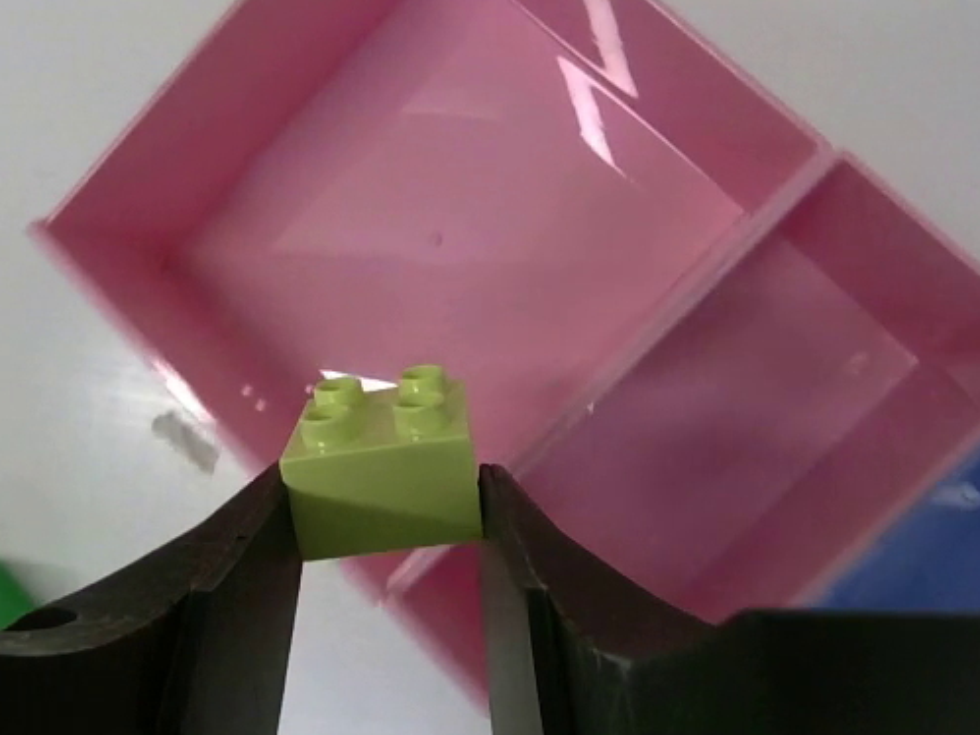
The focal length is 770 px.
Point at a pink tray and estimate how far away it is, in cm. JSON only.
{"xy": [444, 146], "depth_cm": 27.8}
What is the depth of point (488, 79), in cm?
27.6
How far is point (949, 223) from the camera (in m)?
0.252
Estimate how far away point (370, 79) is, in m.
0.283
